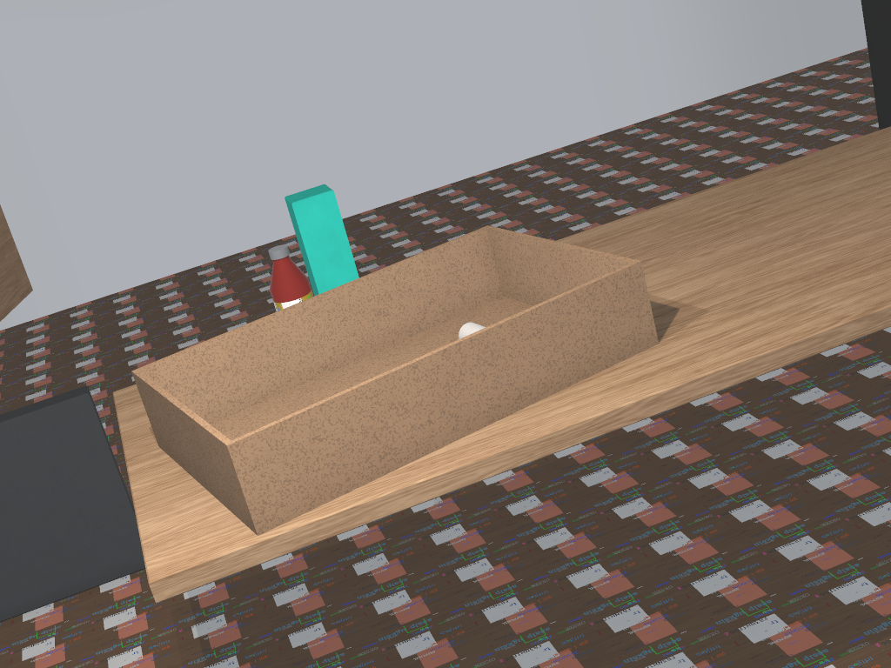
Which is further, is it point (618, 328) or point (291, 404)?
point (291, 404)

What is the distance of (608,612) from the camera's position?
8.902 feet

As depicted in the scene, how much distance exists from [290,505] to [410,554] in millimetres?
1636

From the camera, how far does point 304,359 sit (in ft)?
6.414

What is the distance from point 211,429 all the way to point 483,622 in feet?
4.545

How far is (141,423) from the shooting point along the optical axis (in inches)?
78.29

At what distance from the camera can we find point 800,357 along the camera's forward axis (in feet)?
5.499

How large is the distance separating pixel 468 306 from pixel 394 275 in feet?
0.469

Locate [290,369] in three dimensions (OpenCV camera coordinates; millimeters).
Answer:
(-230, 52, 1947)

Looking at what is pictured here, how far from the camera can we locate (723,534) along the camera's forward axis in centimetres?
288.1

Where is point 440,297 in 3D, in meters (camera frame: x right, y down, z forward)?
(-0.007, -0.056, 2.047)

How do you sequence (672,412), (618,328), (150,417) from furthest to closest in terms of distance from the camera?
(672,412)
(150,417)
(618,328)

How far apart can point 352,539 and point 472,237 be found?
4.703ft

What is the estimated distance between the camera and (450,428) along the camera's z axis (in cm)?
163.6

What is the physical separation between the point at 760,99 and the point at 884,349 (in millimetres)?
3230

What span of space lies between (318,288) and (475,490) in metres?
0.811

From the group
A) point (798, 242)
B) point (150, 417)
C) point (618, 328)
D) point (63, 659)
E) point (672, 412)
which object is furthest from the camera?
point (672, 412)

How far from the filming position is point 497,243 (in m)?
2.049

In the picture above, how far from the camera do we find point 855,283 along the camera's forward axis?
1790 mm

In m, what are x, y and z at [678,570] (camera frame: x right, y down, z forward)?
(0.495, 0.502, 2.795)

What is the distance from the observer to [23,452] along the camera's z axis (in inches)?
128.22

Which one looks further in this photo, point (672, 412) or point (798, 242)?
point (672, 412)
